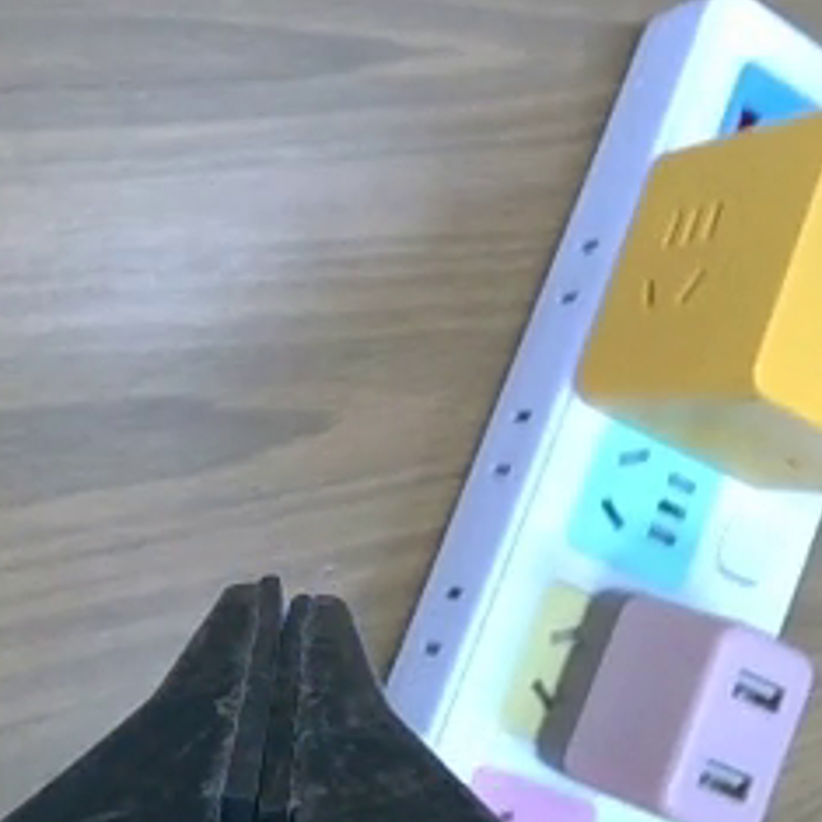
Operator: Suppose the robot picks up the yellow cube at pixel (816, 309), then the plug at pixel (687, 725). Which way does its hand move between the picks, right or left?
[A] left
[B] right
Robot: [A] left
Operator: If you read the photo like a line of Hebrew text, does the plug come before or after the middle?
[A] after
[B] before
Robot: [B] before
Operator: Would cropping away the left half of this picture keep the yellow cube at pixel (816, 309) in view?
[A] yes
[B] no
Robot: [A] yes
